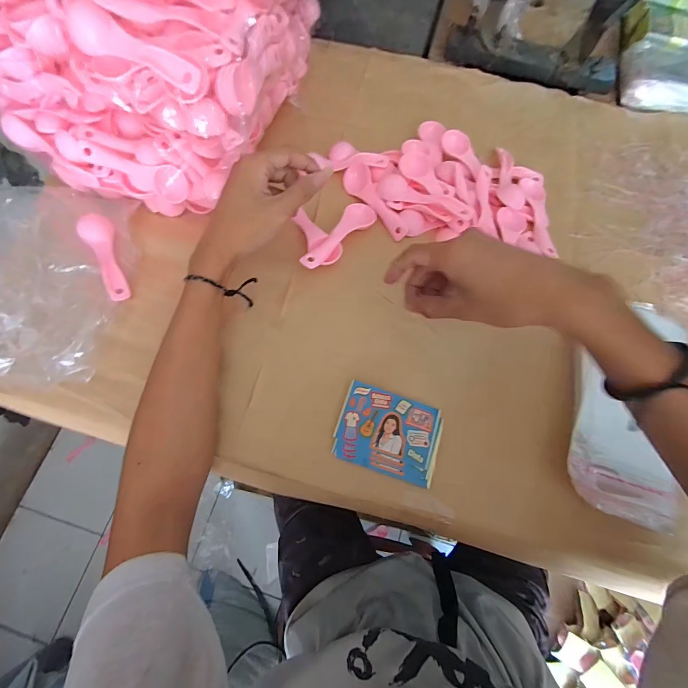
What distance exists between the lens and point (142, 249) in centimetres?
39.8

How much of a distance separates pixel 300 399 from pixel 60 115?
392 mm

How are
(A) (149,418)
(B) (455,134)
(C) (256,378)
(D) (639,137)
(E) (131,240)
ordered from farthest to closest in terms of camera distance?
(D) (639,137) → (B) (455,134) → (E) (131,240) → (C) (256,378) → (A) (149,418)

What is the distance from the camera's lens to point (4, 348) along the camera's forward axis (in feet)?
1.068

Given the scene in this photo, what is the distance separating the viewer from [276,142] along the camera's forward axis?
45.5 cm

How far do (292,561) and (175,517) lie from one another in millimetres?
305

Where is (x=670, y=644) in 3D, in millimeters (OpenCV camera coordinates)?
(235, 219, 251)

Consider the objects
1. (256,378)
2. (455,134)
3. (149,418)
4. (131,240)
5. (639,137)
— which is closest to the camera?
(149,418)

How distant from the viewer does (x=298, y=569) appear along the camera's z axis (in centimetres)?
50.1

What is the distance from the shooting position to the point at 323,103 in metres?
0.488

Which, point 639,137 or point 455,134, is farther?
point 639,137

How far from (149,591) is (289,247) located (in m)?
0.337

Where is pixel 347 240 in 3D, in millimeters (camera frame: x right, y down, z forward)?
(2, -115, 401)

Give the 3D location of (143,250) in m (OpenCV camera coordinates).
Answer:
(-0.232, -0.106, 0.398)

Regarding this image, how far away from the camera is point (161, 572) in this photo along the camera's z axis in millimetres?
242

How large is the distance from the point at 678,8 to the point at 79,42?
0.787 meters

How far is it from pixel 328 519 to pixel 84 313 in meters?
0.430

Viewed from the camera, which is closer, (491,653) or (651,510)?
(651,510)

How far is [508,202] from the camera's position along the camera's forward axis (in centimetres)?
43.0

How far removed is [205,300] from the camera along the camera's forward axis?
309 millimetres

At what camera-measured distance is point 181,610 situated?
9.27 inches

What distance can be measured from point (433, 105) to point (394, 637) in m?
0.676

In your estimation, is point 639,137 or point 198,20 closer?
point 198,20
